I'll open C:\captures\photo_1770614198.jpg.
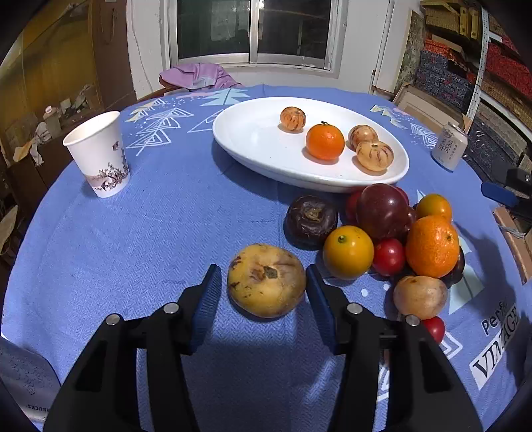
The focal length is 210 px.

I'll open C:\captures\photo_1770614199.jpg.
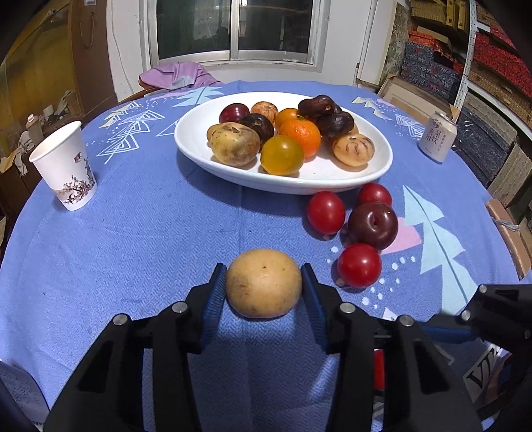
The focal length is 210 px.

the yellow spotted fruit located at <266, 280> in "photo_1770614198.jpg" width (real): 0.044 metres.
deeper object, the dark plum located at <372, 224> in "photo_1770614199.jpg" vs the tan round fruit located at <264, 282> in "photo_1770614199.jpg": The dark plum.
